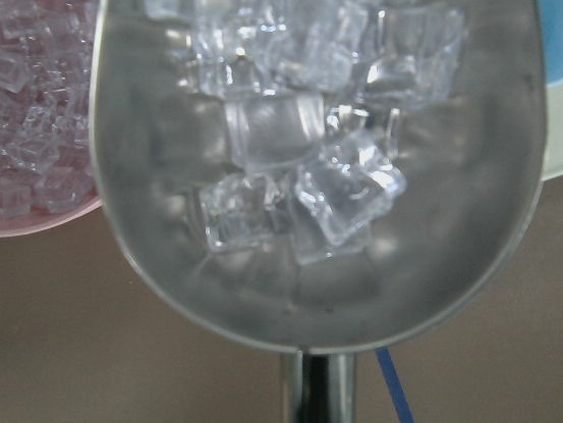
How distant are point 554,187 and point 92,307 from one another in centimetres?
36.7

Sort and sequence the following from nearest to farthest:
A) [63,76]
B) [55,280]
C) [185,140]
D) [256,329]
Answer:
[256,329] < [185,140] < [63,76] < [55,280]

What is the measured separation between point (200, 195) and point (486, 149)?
61 millimetres

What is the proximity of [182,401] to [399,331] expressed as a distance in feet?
1.02

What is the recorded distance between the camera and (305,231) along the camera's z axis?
3.72 inches

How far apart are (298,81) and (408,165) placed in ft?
0.10

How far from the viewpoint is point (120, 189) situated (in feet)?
0.31

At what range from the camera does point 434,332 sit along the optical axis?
36.1 centimetres

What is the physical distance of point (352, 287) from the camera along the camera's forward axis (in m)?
0.09

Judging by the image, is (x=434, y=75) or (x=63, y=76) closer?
(x=434, y=75)

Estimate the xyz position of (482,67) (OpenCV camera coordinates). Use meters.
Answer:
(0.044, -0.031, 0.104)

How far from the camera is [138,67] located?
0.10m

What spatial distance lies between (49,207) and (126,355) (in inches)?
5.10

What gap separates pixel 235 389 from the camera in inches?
13.88

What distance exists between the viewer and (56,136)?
29.7cm

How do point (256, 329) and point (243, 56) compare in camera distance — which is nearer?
point (256, 329)

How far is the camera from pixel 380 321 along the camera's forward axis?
82 millimetres

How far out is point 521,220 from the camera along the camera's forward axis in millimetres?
96

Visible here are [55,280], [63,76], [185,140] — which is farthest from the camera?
[55,280]

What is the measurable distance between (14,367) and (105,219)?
129 millimetres

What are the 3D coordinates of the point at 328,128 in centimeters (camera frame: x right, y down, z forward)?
(1.0, -1.8, 10.5)

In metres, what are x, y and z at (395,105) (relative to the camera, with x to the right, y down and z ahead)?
(0.025, -0.024, 0.105)

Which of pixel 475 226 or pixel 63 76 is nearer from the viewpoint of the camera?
pixel 475 226
